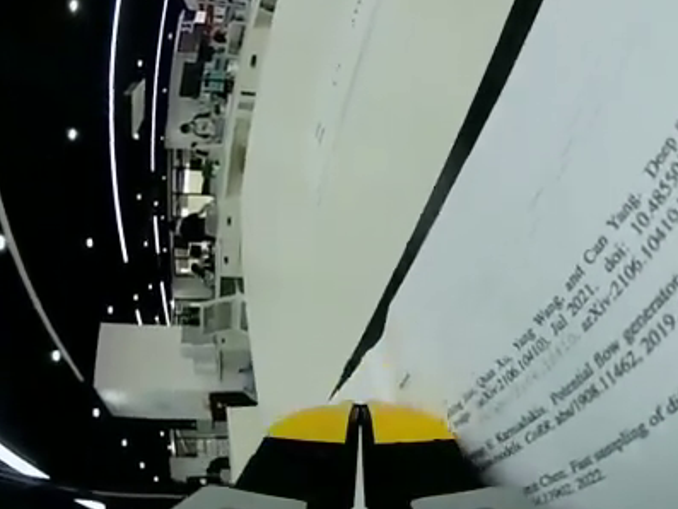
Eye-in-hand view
[INFO] the spot at pixel (x=233, y=224) vs the spot at pixel (x=111, y=349) closest: The spot at pixel (x=233, y=224)
[INFO] camera range to the spot at pixel (x=497, y=410): 0.070m
[INFO] distance camera to the spot at pixel (x=434, y=441): 0.083m
